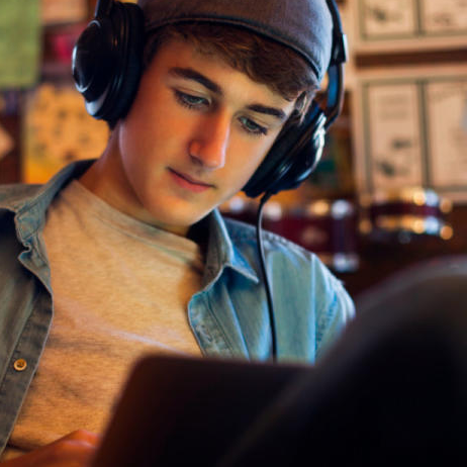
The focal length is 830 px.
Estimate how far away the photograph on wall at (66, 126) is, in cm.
189.2
